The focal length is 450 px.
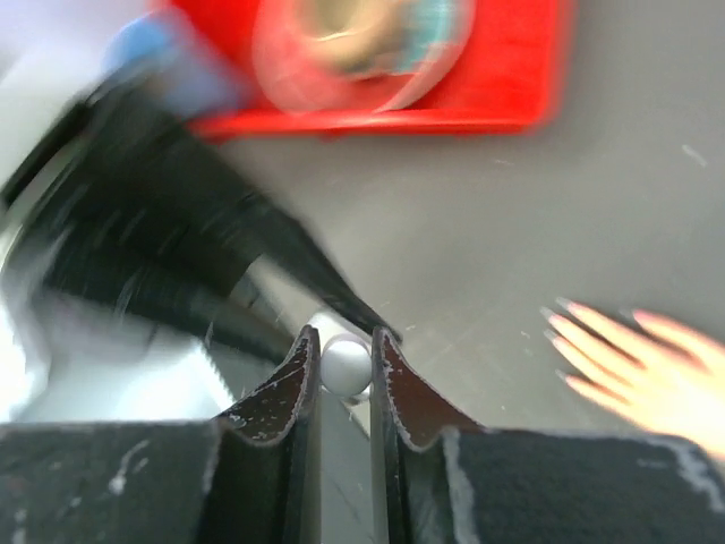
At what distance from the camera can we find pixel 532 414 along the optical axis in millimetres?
412

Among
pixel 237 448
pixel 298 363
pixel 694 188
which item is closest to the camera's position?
pixel 237 448

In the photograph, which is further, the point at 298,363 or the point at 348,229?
the point at 348,229

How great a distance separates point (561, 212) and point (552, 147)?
6.4 centimetres

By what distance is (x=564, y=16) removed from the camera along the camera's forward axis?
1.412 ft

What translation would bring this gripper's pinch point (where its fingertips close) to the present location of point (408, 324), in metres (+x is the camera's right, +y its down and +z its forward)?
(0.051, 0.031, 0.312)

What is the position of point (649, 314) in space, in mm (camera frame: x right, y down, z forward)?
(252, 34, 386)

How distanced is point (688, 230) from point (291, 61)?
43.5 centimetres

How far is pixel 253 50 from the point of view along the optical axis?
1.830ft

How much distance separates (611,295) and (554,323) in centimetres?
5.5

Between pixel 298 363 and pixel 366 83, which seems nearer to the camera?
pixel 298 363

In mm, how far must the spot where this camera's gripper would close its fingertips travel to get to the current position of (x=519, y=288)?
317

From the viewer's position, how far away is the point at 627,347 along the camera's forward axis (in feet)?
1.222

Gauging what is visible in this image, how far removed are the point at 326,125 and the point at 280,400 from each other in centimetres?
38.4

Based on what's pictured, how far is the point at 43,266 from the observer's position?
0.367 ft

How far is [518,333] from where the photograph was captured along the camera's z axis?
0.423 m

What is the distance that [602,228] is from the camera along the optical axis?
15.93 inches

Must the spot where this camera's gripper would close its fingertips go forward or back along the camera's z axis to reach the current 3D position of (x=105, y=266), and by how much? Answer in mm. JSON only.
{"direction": "back", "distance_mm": 26}

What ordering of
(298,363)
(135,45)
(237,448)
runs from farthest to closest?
1. (135,45)
2. (298,363)
3. (237,448)

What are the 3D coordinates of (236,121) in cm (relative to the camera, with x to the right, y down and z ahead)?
(-13.9, -17.0, 48.8)

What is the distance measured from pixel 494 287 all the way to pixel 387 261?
0.370ft

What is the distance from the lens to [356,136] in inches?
19.62

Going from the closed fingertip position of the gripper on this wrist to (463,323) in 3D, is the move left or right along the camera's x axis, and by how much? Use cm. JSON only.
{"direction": "right", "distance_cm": 10.5}

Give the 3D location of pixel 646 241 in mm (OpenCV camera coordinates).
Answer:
(252, -30, 391)

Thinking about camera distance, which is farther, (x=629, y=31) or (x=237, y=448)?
(x=629, y=31)

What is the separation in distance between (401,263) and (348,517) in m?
0.272

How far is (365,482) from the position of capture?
0.460 metres
